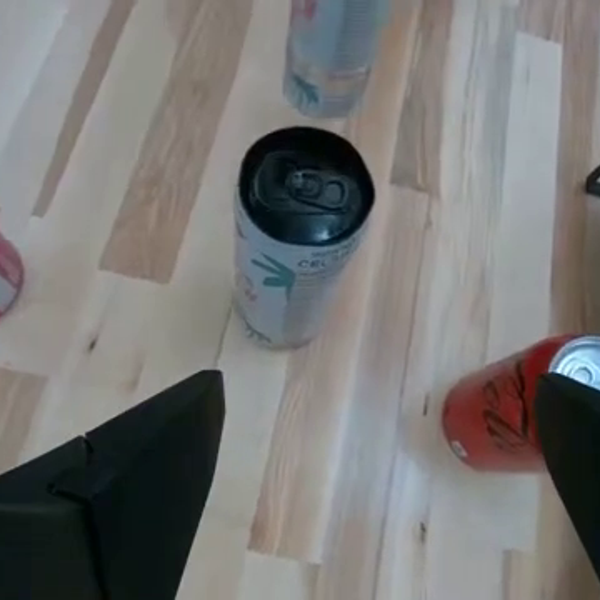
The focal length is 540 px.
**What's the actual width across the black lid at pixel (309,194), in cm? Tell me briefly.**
In reality, the black lid at pixel (309,194) is 5.3 cm wide.

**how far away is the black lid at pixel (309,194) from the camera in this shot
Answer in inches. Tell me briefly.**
The black lid at pixel (309,194) lies at roughly 8.4 in from the camera.

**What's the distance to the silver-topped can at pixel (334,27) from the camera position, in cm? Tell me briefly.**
The camera sees the silver-topped can at pixel (334,27) at a depth of 31.7 cm.

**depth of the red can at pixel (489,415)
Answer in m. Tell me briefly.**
The red can at pixel (489,415) lies at roughly 0.281 m from the camera.

